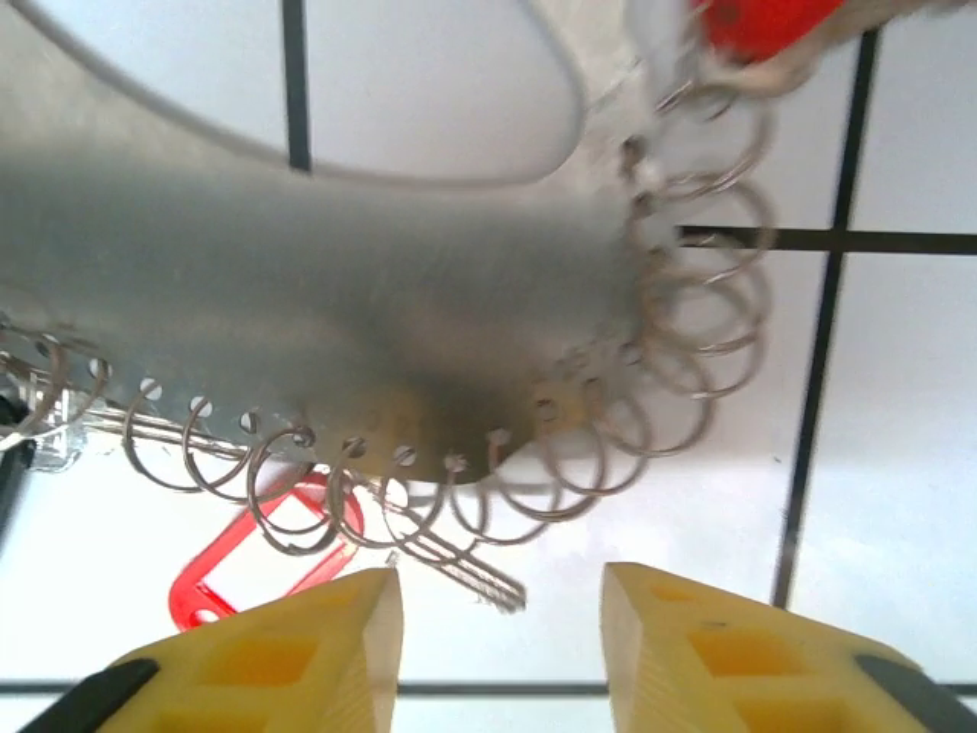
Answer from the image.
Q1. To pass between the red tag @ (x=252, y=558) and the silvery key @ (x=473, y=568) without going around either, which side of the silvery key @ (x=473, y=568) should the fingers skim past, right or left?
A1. left

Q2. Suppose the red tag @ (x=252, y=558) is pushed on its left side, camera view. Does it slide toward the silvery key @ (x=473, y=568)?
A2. yes

